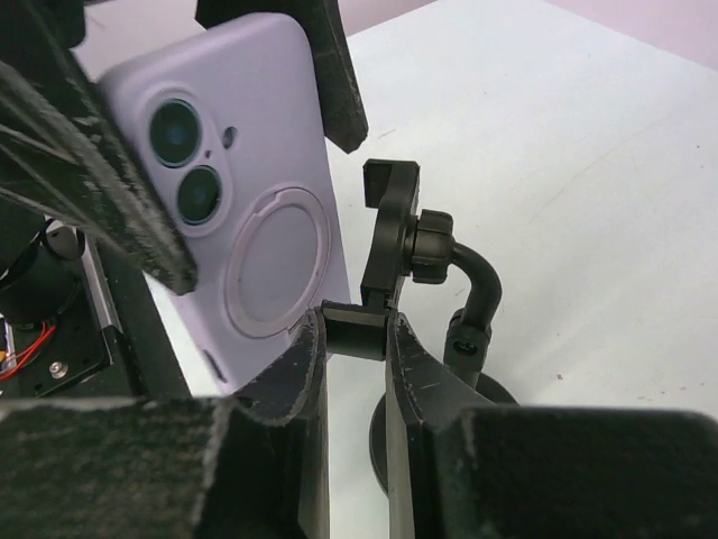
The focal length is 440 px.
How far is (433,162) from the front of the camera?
49.4 centimetres

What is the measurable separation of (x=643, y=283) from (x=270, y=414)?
0.395 m

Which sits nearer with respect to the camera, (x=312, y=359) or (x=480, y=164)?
(x=312, y=359)

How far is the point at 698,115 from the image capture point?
19.35 inches

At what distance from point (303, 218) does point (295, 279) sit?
0.025 m

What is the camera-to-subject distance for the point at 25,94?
8.0 centimetres

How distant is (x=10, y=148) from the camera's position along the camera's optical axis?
10.0cm

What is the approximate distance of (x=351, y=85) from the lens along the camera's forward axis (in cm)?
14.6

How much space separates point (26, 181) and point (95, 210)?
0.88 inches

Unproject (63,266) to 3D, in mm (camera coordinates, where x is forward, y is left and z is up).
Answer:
(419, 291, 6)

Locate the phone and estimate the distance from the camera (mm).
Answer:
(241,191), 136 mm

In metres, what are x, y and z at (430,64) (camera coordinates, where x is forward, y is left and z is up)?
(0.619, -0.094, 0.295)

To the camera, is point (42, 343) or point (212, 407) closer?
point (212, 407)

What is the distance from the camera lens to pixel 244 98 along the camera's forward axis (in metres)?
0.124

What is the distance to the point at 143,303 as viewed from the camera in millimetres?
425

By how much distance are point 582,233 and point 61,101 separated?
0.422m

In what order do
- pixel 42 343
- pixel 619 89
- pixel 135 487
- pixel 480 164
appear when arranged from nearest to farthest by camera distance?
pixel 135 487
pixel 42 343
pixel 480 164
pixel 619 89

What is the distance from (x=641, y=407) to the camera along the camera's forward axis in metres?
0.311
